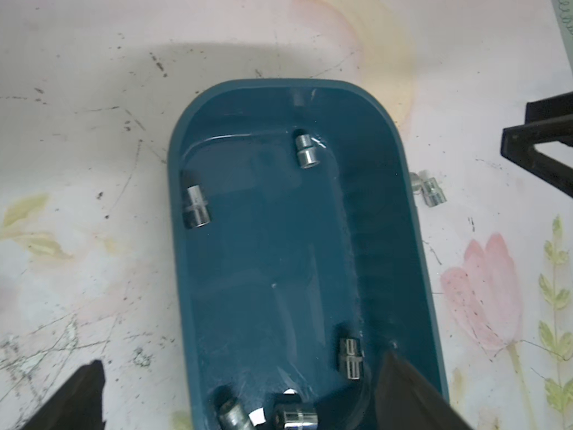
do i go right to grab the box near (x=415, y=287)?
A: Yes
B: No
A
What distance along the pointing axis separates the jaws from the box near (x=415, y=287)?
A: 13.2 cm
B: 19.2 cm
C: 27.9 cm
A
